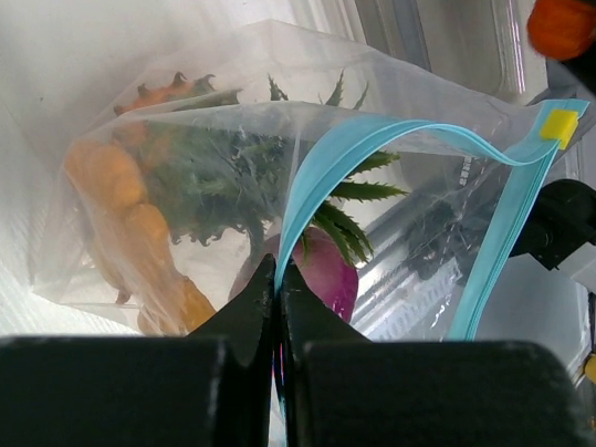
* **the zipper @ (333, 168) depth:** 13.0 centimeters.
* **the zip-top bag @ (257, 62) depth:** 35.2 centimeters.
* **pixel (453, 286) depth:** 57.1 centimeters.
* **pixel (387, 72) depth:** 42.3 centimeters.
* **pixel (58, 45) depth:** 26.8 centimeters.
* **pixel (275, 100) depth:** 36.7 centimeters.
